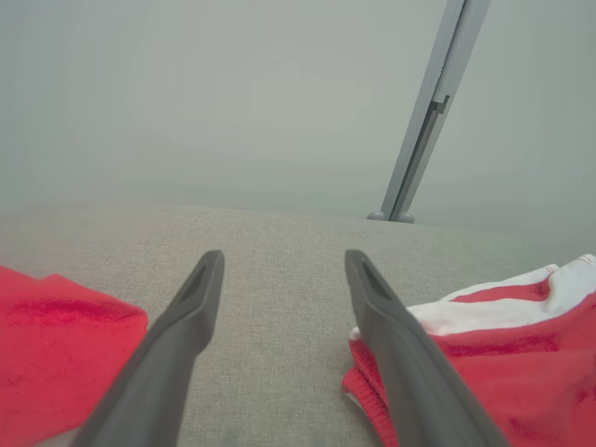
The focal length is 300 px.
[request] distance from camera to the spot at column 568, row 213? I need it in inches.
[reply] Approximately 29.7in.
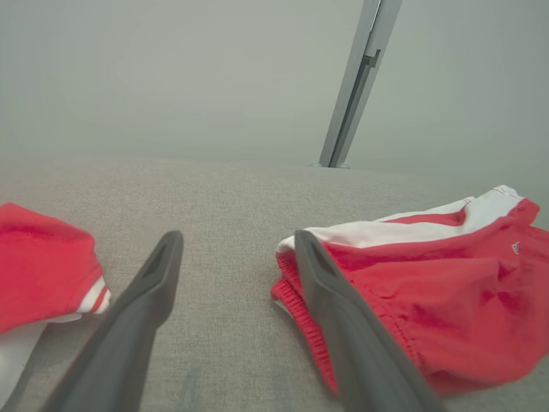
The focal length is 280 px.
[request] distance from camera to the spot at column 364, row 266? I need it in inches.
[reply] Approximately 7.9in.
